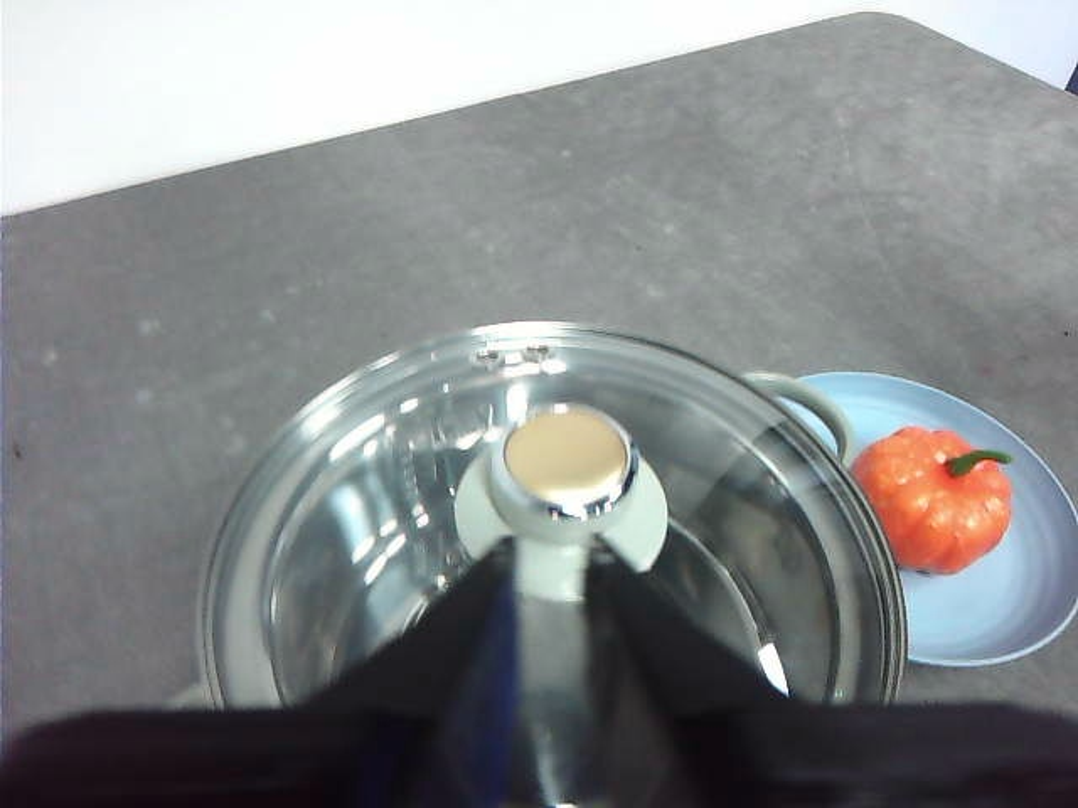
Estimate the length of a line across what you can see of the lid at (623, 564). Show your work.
Physical span ≈ 24.4 cm
Opposite edges: (249, 479), (903, 629)
Span in pixels = √((903 - 249)² + (629 - 479)²) = 671 px
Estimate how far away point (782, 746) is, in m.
0.053
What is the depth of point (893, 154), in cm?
75.8
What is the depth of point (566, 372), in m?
0.351
